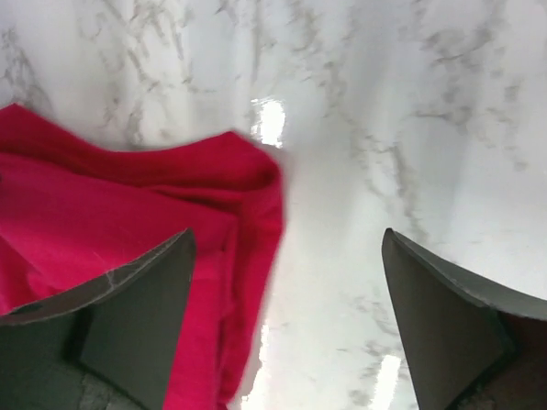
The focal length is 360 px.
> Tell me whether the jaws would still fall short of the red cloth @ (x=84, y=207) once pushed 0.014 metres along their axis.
Yes.
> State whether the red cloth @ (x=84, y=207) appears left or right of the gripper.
Left.
